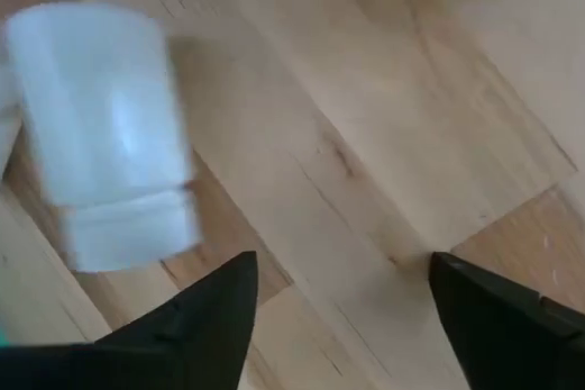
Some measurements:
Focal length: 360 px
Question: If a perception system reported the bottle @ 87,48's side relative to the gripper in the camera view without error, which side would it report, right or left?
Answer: left

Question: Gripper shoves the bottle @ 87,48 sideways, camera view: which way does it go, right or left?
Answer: left

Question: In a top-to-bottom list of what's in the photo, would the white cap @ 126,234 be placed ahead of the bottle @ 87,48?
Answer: no

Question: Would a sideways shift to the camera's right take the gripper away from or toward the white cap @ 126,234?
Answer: away from

